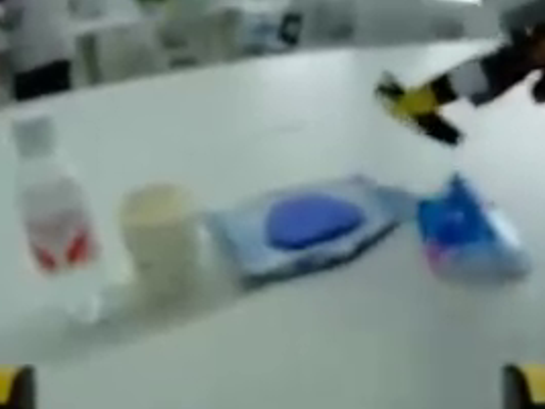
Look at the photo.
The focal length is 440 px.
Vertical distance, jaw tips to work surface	147 millimetres
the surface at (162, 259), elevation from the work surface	45 millimetres
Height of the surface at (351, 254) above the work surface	0 millimetres
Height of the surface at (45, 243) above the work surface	86 millimetres
